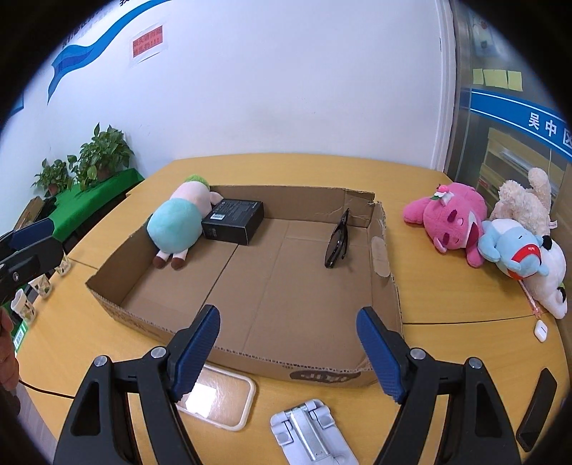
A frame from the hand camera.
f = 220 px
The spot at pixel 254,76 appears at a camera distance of 73.1 cm.
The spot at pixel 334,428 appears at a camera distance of 17.5 cm.
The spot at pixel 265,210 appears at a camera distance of 50.3 cm.
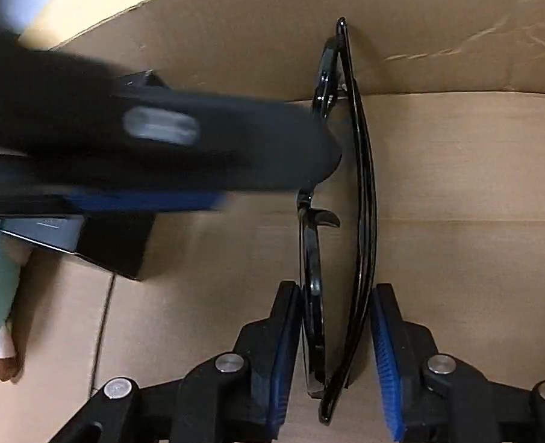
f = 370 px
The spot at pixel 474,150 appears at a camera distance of 17.8 cm.
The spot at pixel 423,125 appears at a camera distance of 19.7 cm.
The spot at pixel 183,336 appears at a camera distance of 20.9 cm.
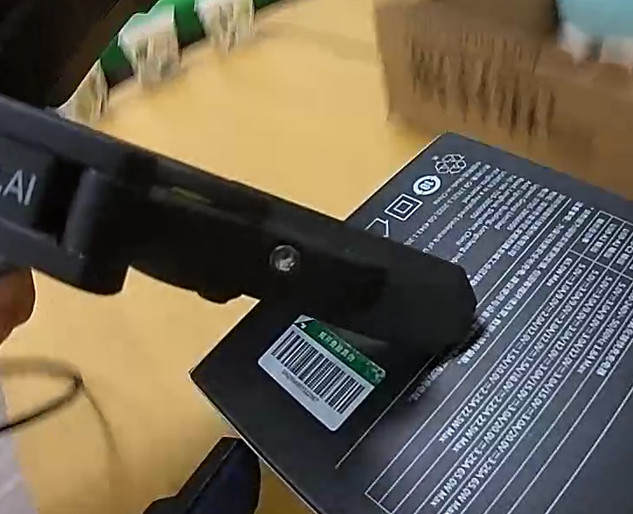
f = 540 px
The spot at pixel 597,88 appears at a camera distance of 20.3 cm.
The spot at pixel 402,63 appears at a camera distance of 31.7 cm.
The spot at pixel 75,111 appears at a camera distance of 53.6 cm.
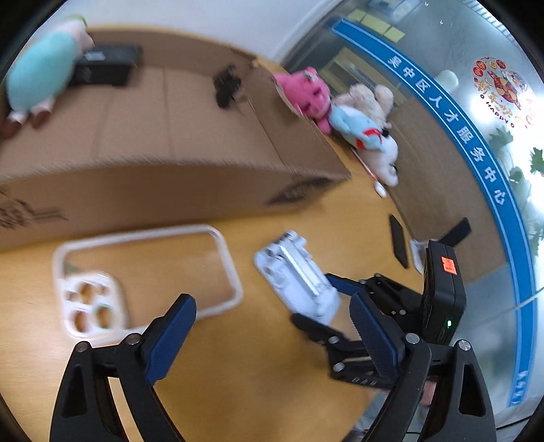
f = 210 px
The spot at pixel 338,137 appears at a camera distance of 61.5 cm.
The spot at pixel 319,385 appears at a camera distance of 17.7 cm.
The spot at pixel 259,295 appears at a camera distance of 19.3 cm.
